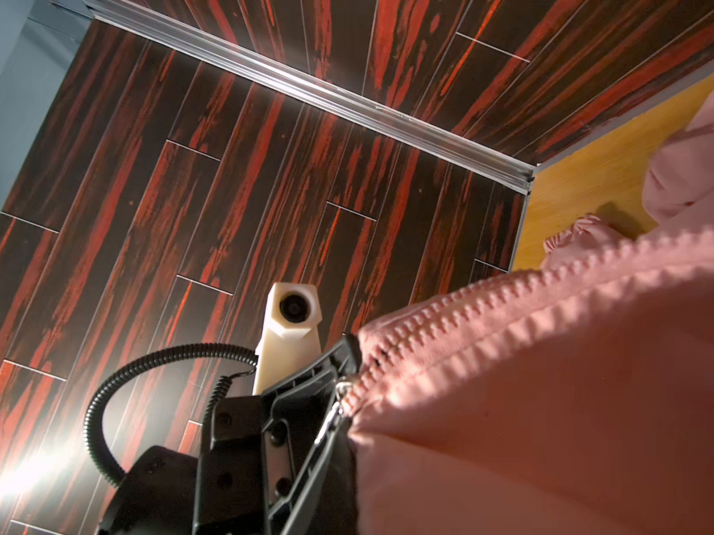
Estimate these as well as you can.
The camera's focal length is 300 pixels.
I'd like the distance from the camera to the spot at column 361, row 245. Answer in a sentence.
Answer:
The depth is 61.9 centimeters.
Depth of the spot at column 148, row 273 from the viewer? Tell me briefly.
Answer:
56.5 centimeters or so.
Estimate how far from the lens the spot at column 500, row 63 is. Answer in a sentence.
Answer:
It's roughly 42.5 centimeters from the lens.
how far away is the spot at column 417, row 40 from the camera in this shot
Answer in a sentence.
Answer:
The camera is 43.2 centimeters from the spot at column 417, row 40.
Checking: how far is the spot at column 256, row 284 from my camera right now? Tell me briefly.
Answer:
Close to 58.7 centimeters.
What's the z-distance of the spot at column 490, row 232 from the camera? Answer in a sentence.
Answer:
It's about 65.5 centimeters away.
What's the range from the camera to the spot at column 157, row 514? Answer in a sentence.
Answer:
That's 17.7 centimeters.
